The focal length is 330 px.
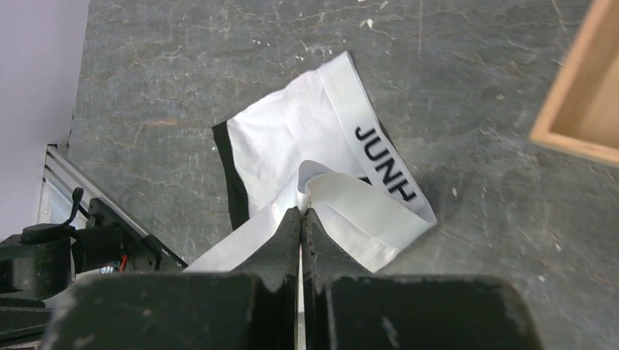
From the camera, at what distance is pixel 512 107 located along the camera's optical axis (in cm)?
22.7

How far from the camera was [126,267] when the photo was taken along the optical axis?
1.579 feet

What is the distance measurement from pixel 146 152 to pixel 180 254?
0.155 metres

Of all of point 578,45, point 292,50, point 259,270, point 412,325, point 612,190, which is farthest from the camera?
point 292,50

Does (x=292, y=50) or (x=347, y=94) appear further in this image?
(x=292, y=50)

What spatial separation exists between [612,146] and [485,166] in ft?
0.225

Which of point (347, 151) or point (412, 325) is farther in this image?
point (347, 151)

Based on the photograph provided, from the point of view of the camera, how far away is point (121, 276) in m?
0.034

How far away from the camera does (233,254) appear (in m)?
0.180

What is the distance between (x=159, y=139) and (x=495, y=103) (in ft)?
1.314

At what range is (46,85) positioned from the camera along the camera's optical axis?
0.590m

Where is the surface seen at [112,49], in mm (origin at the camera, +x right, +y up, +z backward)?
(-309, 197, -501)

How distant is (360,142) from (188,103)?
0.241 m

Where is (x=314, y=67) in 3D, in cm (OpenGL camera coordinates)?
(0.5, 10.2, -30.9)

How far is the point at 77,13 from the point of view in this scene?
0.560 m

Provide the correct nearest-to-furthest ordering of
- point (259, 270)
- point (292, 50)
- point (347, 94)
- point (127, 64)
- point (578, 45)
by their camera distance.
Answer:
point (259, 270), point (578, 45), point (347, 94), point (292, 50), point (127, 64)

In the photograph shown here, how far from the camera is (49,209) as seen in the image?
643 mm

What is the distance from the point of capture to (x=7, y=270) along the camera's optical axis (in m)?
0.364

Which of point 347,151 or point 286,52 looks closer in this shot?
point 347,151

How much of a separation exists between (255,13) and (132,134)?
0.271m

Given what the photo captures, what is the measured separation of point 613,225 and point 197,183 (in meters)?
0.386

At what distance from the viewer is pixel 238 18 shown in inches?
14.09

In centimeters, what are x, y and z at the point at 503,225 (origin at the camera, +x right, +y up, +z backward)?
(13.9, -3.6, -23.2)
